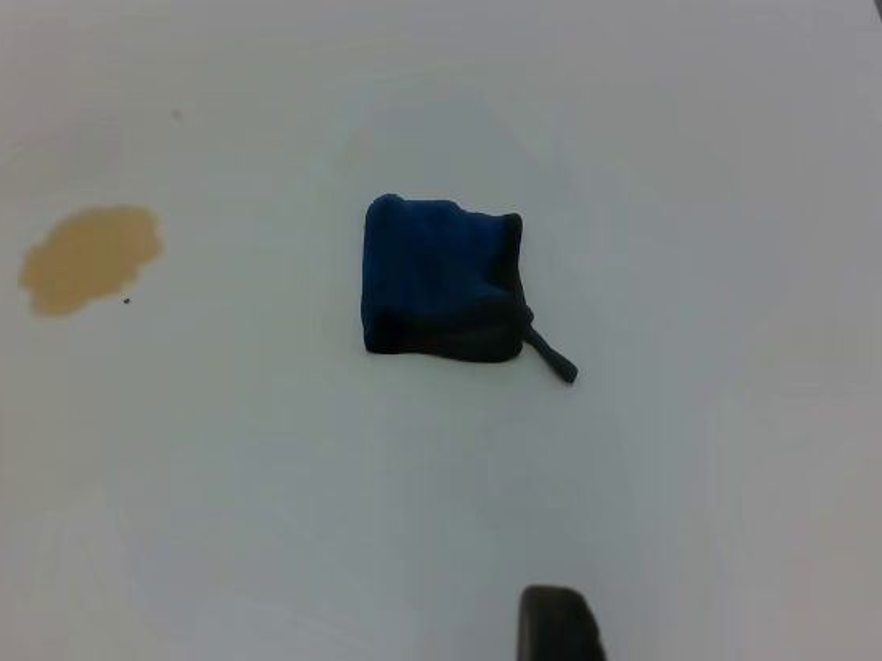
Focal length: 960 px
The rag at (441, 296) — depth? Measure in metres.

Around 0.570 m.

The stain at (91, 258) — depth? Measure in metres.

Around 0.616 m.

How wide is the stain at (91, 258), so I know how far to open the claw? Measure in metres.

Around 0.091 m.

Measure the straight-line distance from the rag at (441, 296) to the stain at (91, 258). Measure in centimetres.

Around 22.5 cm.

